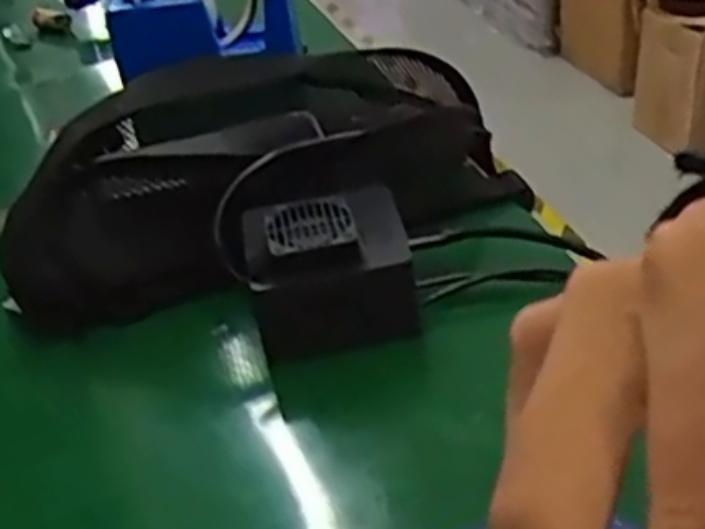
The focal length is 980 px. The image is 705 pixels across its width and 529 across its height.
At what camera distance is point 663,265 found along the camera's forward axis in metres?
0.161

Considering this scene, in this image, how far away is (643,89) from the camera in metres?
2.197

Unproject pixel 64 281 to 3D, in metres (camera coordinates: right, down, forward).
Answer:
(-0.148, 0.009, 0.511)

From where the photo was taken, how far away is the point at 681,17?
191.8 cm

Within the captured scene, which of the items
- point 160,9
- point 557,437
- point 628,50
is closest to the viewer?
point 557,437

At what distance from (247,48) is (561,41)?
200.5cm

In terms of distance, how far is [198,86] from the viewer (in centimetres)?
55.2

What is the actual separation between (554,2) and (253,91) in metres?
2.197

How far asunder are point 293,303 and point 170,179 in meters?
0.105

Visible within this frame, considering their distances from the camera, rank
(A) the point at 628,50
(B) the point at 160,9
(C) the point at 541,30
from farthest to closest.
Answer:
(C) the point at 541,30, (A) the point at 628,50, (B) the point at 160,9

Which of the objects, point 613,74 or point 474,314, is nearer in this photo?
point 474,314

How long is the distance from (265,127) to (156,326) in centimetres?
13.1

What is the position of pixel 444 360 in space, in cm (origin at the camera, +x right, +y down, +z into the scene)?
(4.5, 4.7, 47.9)

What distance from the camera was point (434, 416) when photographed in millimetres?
439

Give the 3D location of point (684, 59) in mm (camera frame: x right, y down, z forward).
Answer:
(729, -449, 2133)

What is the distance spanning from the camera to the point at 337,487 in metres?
0.394

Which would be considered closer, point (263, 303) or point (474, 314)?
point (263, 303)

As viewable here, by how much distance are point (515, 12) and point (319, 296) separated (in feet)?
7.821

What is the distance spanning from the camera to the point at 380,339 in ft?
1.562

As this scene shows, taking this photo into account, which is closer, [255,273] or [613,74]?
[255,273]

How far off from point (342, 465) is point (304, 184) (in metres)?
0.153

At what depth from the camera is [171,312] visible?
515mm

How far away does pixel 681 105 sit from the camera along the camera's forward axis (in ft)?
6.885
